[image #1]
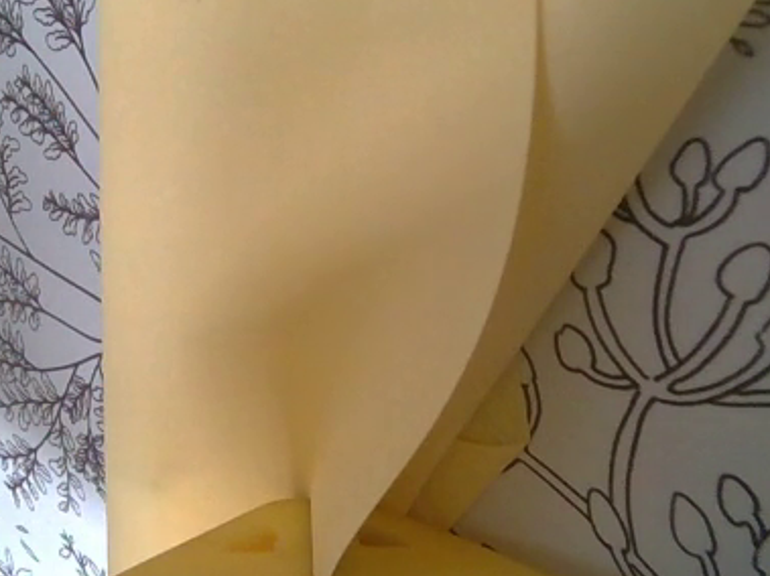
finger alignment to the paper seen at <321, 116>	0.000 m right and 0.051 m up.
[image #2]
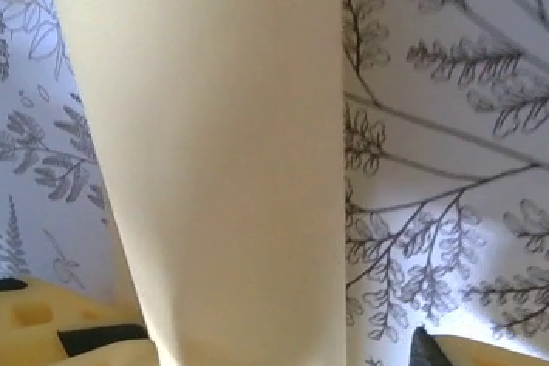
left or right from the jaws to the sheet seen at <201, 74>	Left.
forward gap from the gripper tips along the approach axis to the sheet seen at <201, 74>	0.006 m.
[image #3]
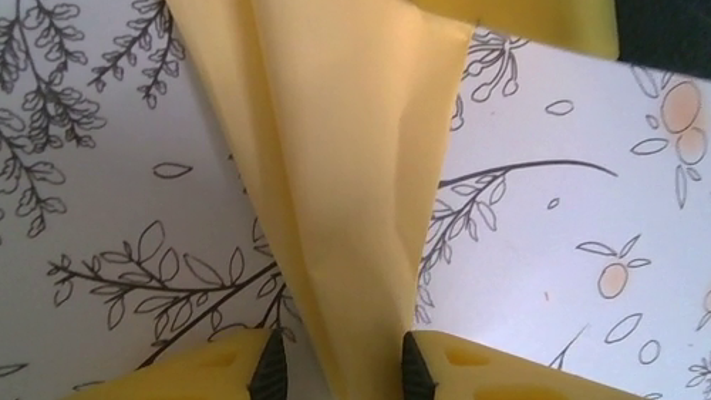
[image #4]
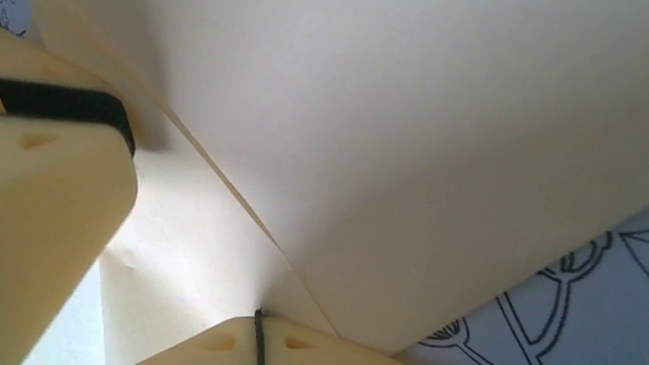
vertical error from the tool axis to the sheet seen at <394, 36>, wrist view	0.058 m up.
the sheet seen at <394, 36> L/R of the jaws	Right.
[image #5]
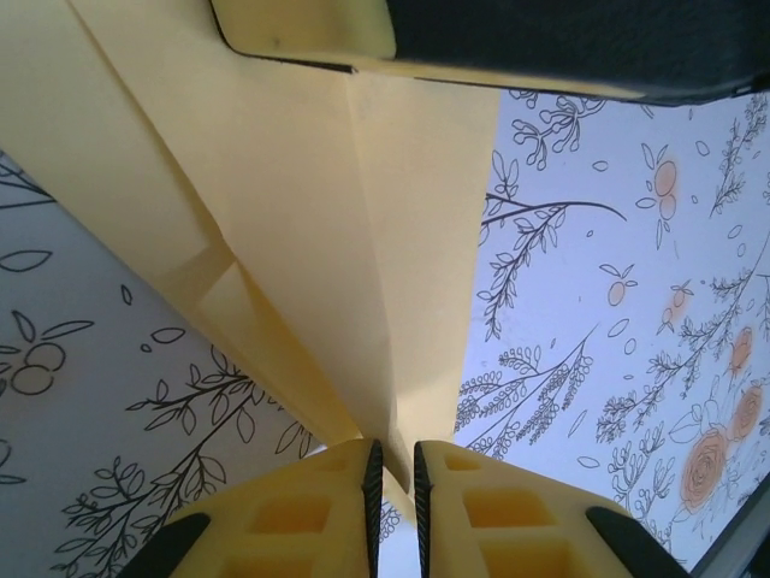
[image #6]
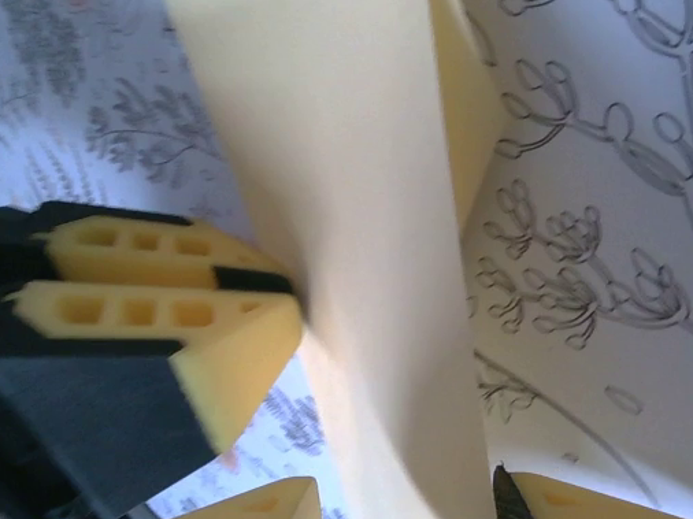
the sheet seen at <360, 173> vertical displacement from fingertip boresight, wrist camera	0.046 m up.
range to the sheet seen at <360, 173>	0.119 m.
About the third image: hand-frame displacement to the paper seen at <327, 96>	0.003 m left, 0.040 m up and 0.017 m forward.
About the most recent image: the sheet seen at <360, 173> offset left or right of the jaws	0.010 m left.
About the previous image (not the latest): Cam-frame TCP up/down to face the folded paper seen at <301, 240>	Up.
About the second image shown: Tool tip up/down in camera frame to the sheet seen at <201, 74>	Up.
